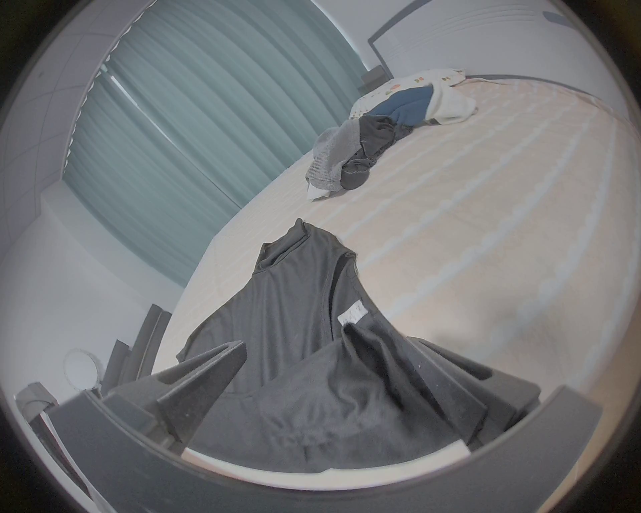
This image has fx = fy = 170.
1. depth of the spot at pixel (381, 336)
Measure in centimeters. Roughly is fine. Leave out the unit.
15
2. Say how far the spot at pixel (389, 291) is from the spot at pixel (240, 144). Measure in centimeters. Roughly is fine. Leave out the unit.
164
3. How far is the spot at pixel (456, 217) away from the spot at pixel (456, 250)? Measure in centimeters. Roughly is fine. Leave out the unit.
5
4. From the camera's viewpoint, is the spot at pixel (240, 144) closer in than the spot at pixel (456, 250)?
no
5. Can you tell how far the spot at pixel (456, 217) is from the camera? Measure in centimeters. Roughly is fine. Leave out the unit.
17
